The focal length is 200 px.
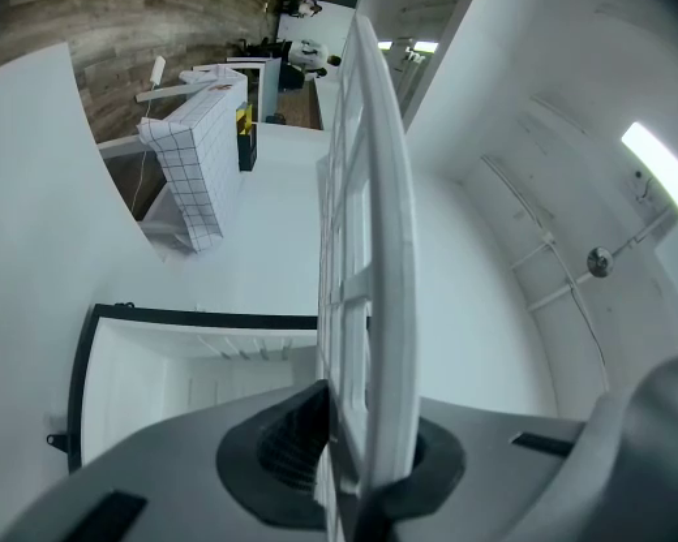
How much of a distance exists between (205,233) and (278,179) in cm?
76.7

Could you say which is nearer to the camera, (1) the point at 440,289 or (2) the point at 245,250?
(2) the point at 245,250

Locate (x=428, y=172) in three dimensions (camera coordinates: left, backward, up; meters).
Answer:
(-1.028, -2.065, 1.141)

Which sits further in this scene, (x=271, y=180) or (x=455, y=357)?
(x=271, y=180)

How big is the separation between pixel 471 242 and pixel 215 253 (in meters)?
1.910

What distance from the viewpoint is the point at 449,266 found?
1.296 metres

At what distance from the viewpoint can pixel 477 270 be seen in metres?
1.377

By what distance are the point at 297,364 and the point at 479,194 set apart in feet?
8.443

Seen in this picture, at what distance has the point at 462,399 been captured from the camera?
2.675ft

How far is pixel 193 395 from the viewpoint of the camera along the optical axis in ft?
1.029

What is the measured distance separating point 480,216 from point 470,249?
737 mm

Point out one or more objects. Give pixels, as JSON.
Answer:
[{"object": "shelf", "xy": [369, 211]}]

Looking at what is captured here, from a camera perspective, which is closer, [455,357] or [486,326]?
[455,357]

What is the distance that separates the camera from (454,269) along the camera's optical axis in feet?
4.249

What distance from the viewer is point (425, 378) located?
83.7 centimetres

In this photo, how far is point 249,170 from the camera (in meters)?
1.180

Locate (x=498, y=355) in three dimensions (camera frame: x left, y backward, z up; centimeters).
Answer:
(-104.1, -101.6, -52.5)

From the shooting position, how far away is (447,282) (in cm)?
120.9
